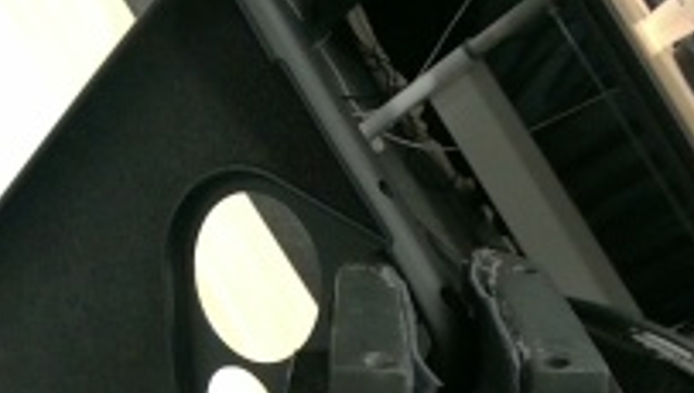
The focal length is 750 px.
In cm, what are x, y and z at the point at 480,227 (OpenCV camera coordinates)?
(37.0, 8.8, 203.9)

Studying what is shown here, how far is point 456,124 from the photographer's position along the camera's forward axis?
5.363 ft

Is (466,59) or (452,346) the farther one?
(466,59)

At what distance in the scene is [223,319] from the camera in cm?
34.5

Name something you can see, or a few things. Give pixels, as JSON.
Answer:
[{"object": "case", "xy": [63, 336]}]

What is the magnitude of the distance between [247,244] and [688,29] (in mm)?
924

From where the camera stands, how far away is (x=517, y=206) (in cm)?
159.8

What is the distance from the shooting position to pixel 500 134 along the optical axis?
1578 mm

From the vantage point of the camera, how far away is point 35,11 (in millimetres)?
366

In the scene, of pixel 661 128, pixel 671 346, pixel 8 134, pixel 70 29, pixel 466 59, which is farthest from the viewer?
pixel 466 59

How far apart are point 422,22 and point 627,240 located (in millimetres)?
718

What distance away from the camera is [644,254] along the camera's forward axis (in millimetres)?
1751

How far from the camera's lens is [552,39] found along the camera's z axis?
162.9 centimetres

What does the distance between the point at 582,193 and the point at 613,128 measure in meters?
0.180

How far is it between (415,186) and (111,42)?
1547 millimetres

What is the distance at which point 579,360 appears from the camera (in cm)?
7.5

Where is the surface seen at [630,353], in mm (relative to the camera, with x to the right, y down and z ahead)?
(196, 108, 495)

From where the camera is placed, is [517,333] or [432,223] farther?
[432,223]
